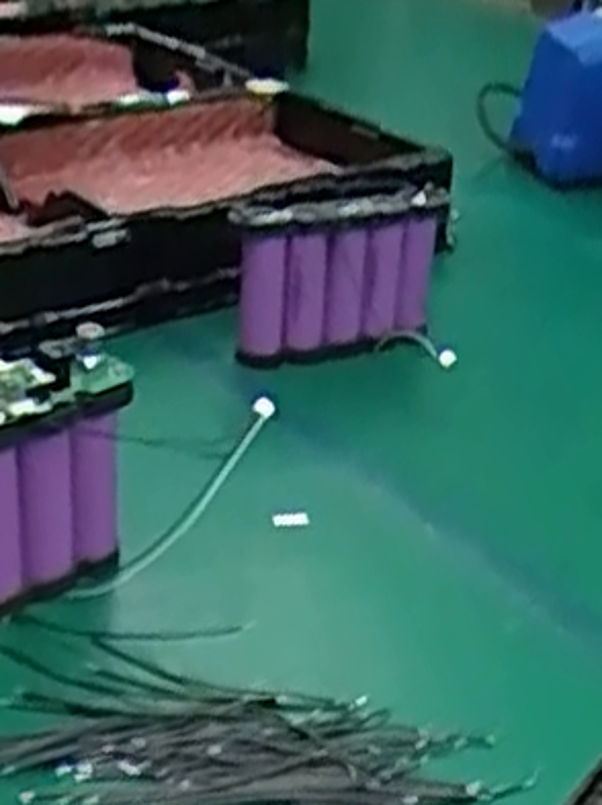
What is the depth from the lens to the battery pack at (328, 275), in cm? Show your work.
Opposite edges: (232, 215), (448, 215)
True size parallel to the image plane ≈ 10.8 cm
Apparent size = 448 - 232 = 216 px
Focal length ≈ 1390 px
Distance from the camera = focal length · true size / apparent size = 1390 · 10.8 / 216 = 69.5 cm
